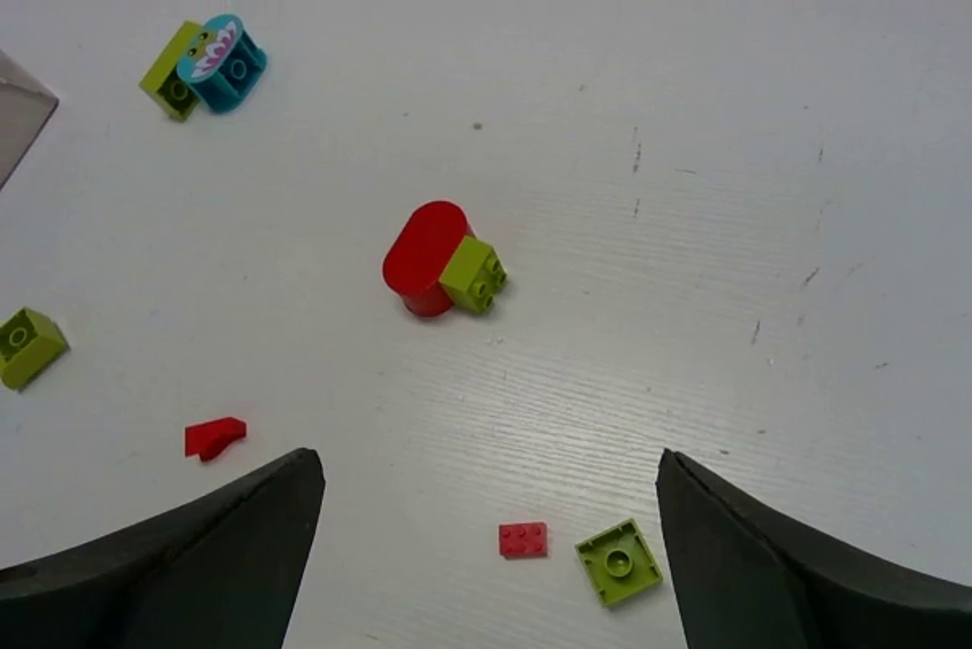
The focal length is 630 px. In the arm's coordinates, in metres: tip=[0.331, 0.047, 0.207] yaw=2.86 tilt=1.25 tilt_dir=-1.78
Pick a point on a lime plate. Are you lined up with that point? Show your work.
Lime plate: at (618, 562)
Where the gripper would land if lowered straight down: (577, 551)
Gap right in the image ≈ 0.020 m
Gap up in the image ≈ -0.005 m
Image right, in the arm's axes = (cos(yaw), sin(yaw)) = (cos(2.86), sin(2.86)) = (-0.961, 0.278)
Image up, in the arm's axes = (-sin(yaw), cos(yaw)) = (-0.278, -0.961)
Move = gap right × image right + gap up × image up = 0.020 × (-0.961, 0.278) + (-0.005) × (-0.278, -0.961) = (-0.018, 0.010) m
New position = tip + move = (0.331, 0.047) + (-0.018, 0.010) = (0.313, 0.057) m
Length of the move = √((-0.018)² + 0.010²) = 0.021 m
Lined up (within 0.02 m)? 0.021 ≥ 0.02, so no
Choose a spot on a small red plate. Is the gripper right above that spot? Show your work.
Small red plate: at (523, 541)
Where the gripper would land if lowered straight down: (577, 551)
Gap right in the image ≈ -0.028 m
Gap up in the image ≈ 0.007 m
Image right, in the arm's axes = (cos(yaw), sin(yaw)) = (cos(2.86), sin(2.86)) = (-0.961, 0.278)
Image up, in the arm's axes = (-sin(yaw), cos(yaw)) = (-0.278, -0.961)
Move = gap right × image right + gap up × image up = -0.028 × (-0.961, 0.278) + 0.007 × (-0.278, -0.961) = (0.025, -0.015) m
New position = tip + move = (0.331, 0.047) + (0.025, -0.015) = (0.356, 0.032) m
Length of the move = √(0.025² + (-0.015)²) = 0.029 m
Lined up (within 0.02 m)? 0.029 ≥ 0.02, so no
